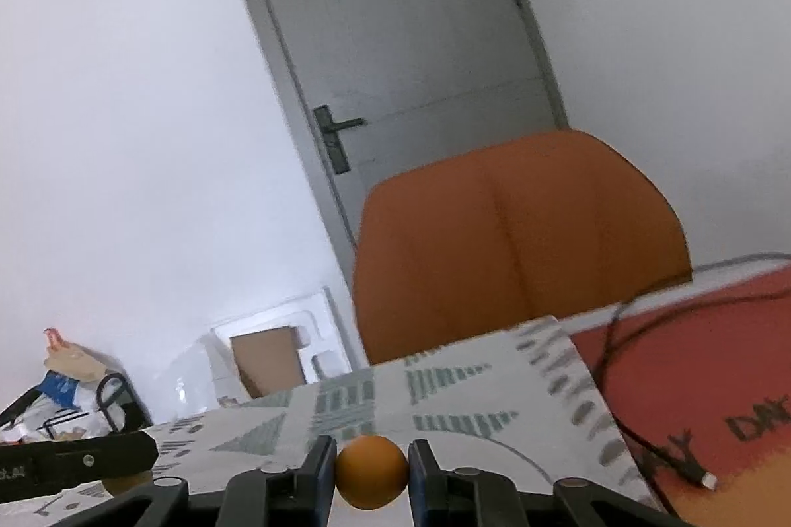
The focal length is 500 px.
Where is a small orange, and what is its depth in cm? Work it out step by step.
Location: (370, 465)
Edge pixels: (350, 442), (390, 501)
Size in the image = sqrt((390 - 350)**2 + (501 - 442)**2) = 71 px
Real size ~ 1.8 cm
Distance from the camera = focal length * real size / size in the image = 500 * 1.8 / 71 = 12.7 cm
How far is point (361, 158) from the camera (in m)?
1.534
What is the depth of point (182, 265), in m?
1.688
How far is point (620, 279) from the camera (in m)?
0.625
